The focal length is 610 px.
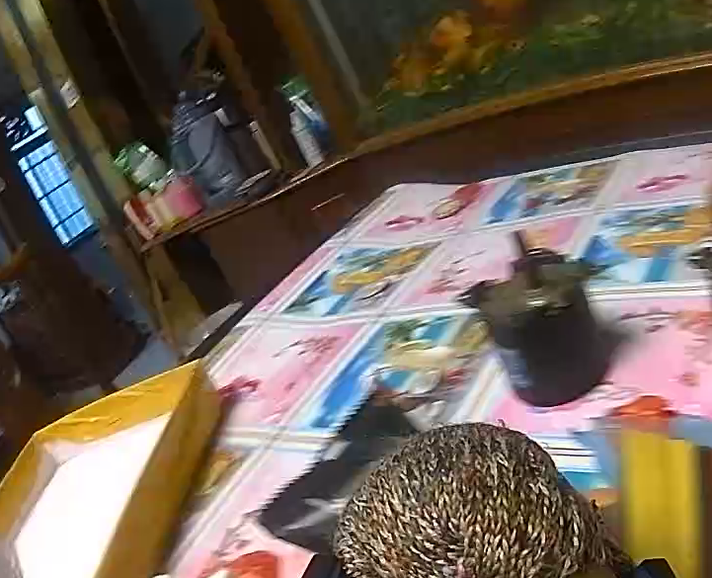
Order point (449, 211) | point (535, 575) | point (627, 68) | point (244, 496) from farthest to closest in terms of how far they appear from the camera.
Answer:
1. point (627, 68)
2. point (449, 211)
3. point (244, 496)
4. point (535, 575)

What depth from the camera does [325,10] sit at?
1603 millimetres

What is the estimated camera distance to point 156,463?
385 mm

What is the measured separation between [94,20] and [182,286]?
1.212 meters

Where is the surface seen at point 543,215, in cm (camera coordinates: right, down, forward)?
(17.3, -7.2, 55.2)

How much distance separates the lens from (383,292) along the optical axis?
1.825ft

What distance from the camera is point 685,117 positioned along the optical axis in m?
1.115

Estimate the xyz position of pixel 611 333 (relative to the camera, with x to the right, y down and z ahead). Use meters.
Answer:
(0.149, 0.023, 0.333)

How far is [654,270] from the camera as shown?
376 millimetres

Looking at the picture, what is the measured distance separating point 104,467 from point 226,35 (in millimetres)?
1540

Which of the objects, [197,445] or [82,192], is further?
[82,192]

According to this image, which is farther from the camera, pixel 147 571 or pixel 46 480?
pixel 46 480

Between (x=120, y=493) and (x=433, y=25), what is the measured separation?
52.61 inches

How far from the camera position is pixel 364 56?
1.627 metres

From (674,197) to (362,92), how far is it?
1.334 metres

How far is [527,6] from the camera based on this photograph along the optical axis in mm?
1275

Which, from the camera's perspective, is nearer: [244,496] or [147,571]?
[147,571]

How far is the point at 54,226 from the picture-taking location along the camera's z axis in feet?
12.759

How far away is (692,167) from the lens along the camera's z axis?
506 millimetres

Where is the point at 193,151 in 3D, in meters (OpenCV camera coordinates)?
(-0.530, -0.449, 1.875)

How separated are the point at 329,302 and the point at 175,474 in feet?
0.839

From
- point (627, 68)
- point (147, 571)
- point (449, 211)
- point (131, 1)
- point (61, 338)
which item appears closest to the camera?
point (147, 571)

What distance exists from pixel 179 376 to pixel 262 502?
0.612 ft
